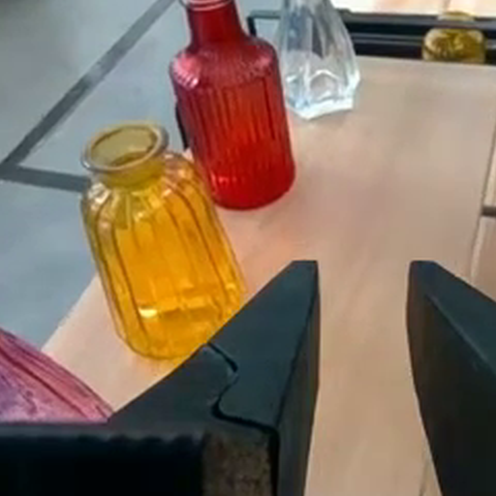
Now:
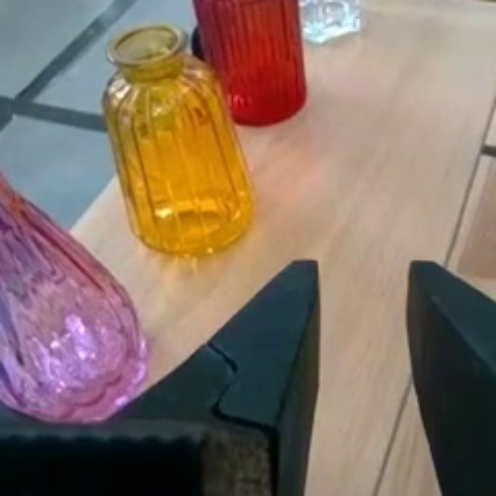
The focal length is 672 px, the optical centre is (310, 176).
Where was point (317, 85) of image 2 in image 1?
[305, 162]
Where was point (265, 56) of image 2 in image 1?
[250, 139]
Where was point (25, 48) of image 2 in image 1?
[10, 112]
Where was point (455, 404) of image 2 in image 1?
on the gripper
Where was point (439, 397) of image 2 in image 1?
on the gripper
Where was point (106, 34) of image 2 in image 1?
[91, 94]
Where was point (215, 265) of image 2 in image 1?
hidden
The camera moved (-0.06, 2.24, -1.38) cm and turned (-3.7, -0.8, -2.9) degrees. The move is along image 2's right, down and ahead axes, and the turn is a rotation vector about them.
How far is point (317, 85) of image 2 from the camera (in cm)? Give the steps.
Match in image 1: (305, 162)
Lens distortion: small
With the camera's turn undone = (305, 162) rotated by (3.7, 0.8, 2.9) degrees = (316, 118)
Parallax in y = 118 − 85 = 33 px
Pixels from centre = 118 − 176 = -58 px
Depth = (focal length × move down − pixels from centre × move ahead) ÷ parallax = (672 × 2.24 − (-58) × (-1.38)) ÷ 33 = (1505.28 − 80.04) ÷ 33 = 1425.24 ÷ 33 = 43.2 cm
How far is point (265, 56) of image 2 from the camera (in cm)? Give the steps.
Match in image 1: (250, 139)
Lens distortion: small
With the camera's turn undone = (250, 139) rotated by (3.7, 0.8, 2.9) degrees = (262, 93)
Parallax in y = 93 − 56 = 37 px
Pixels from centre = 93 − 176 = -83 px
Depth = (focal length × move down − pixels from centre × move ahead) ÷ parallax = (672 × 2.24 − (-83) × (-1.38)) ÷ 37 = (1505.28 − 114.54) ÷ 37 = 1390.74 ÷ 37 = 37.6 cm
